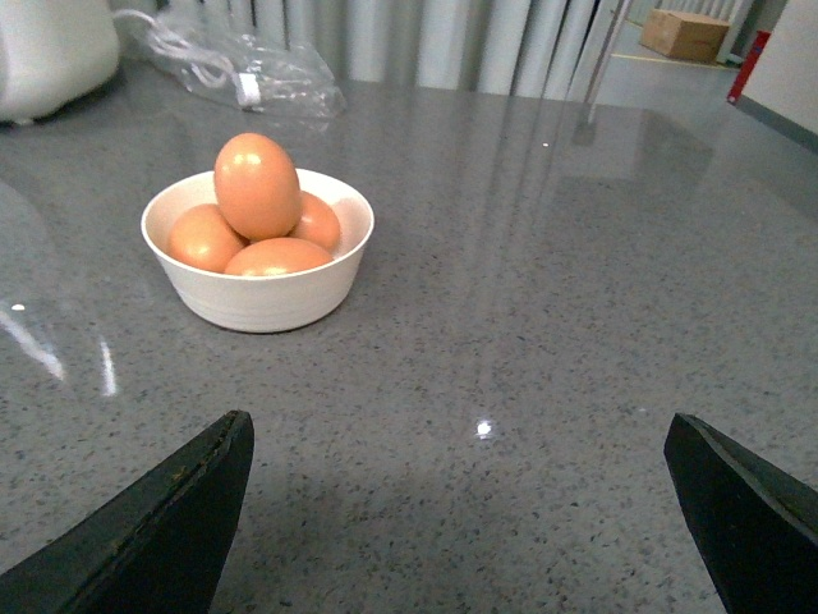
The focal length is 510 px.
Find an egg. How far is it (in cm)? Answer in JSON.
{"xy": [257, 186], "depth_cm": 24.7}
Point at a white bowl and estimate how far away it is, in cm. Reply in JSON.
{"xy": [285, 301], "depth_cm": 24.5}
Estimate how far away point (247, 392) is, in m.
0.238
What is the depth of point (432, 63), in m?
0.656
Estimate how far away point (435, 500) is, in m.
0.207
